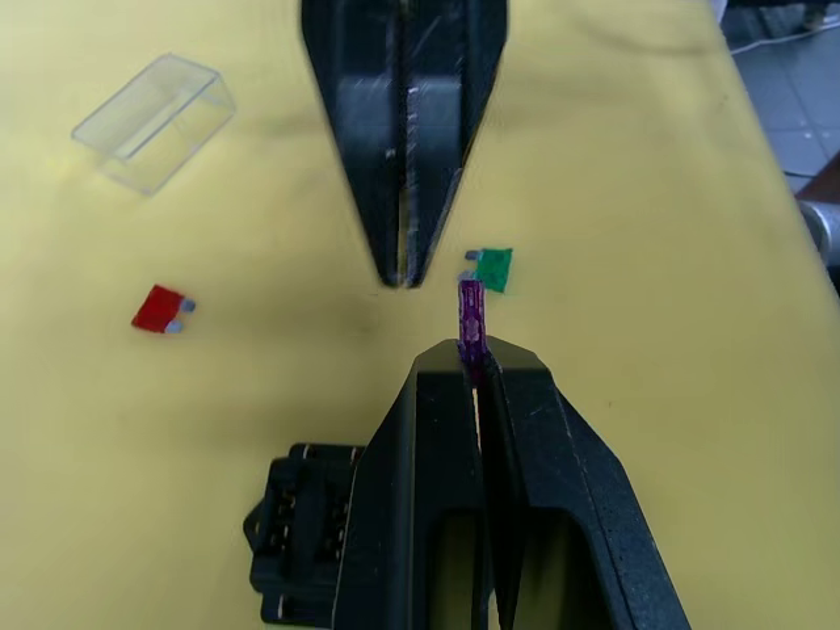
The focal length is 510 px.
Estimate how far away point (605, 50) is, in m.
0.259
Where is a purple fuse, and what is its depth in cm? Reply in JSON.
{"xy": [471, 316], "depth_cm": 8.6}
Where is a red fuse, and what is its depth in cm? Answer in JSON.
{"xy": [164, 309], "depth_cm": 20.5}
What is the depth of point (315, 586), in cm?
13.2
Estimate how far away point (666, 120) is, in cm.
23.3
